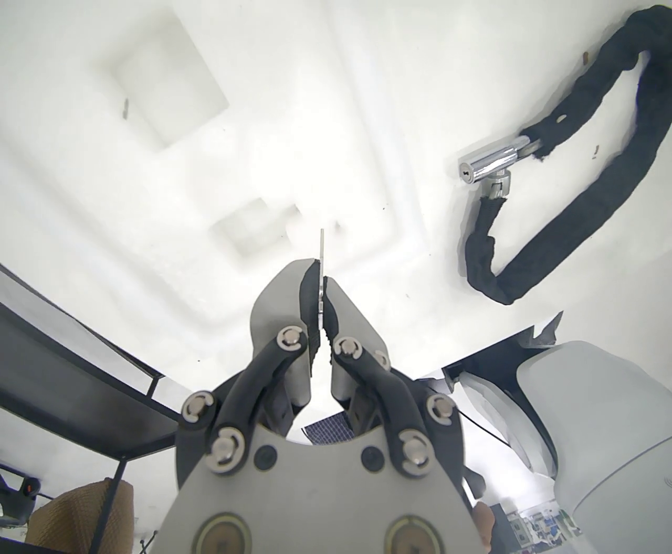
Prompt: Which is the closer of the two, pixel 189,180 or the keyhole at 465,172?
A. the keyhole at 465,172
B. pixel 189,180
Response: B

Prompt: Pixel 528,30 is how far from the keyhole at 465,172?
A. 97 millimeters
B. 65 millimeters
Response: A

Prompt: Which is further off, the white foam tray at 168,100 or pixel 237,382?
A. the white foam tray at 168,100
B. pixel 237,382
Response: A

